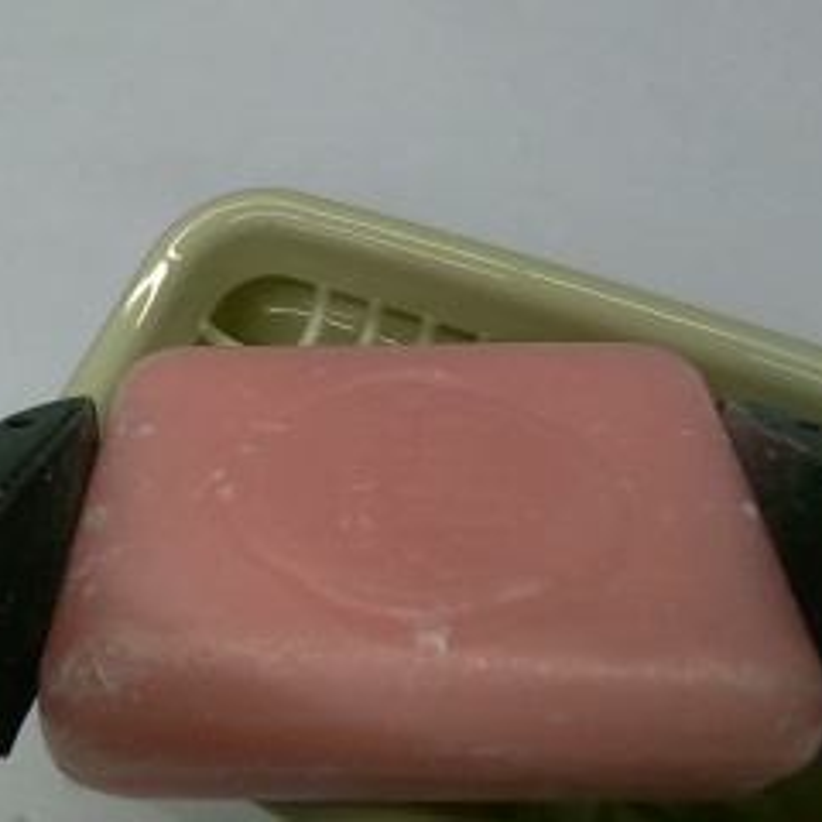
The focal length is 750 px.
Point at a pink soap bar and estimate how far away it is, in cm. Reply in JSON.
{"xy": [426, 590], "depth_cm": 6.8}
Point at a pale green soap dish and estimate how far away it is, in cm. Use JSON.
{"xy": [282, 265], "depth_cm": 13.0}
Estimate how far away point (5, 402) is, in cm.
15.4
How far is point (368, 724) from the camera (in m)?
0.06
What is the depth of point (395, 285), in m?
0.12
